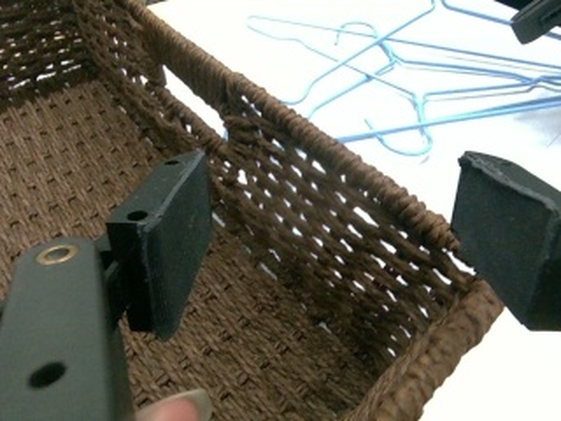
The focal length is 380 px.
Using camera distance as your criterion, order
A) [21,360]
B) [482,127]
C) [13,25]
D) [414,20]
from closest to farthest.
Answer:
[21,360] < [13,25] < [482,127] < [414,20]

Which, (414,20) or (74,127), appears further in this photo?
(414,20)

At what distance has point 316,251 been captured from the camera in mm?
187

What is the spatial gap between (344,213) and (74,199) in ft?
0.673

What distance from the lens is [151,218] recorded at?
0.078 m

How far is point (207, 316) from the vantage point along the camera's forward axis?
8.72 inches

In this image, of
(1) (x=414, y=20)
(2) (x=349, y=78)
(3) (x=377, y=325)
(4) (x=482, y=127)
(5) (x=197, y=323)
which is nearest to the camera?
(3) (x=377, y=325)

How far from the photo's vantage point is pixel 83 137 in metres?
0.313

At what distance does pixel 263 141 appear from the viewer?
7.32 inches

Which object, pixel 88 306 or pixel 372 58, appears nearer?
pixel 88 306

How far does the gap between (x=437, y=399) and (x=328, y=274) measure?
0.093 m

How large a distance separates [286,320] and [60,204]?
6.87 inches

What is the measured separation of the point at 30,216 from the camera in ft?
0.863

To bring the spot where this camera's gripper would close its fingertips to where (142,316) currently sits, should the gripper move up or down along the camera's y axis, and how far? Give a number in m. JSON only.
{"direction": "down", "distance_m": 0.027}

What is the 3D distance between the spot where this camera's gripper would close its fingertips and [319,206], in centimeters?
6.4

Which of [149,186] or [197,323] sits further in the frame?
[197,323]

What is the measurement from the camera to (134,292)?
81 mm

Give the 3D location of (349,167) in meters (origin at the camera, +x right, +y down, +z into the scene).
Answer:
(0.027, -0.016, 0.144)

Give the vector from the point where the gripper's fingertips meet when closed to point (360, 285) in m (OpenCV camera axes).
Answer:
(0.024, 0.039, 0.065)

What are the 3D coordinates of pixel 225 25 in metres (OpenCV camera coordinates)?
(-0.063, -0.215, 0.446)

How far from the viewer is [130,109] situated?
32.8 centimetres

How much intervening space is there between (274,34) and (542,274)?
427 mm

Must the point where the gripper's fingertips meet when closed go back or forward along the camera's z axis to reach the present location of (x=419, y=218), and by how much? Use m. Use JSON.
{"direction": "forward", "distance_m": 0.019}

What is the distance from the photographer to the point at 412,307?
0.149 metres

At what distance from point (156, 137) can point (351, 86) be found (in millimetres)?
195

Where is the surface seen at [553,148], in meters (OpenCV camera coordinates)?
(0.253, -0.058, 0.333)

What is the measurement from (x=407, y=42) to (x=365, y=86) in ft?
0.384
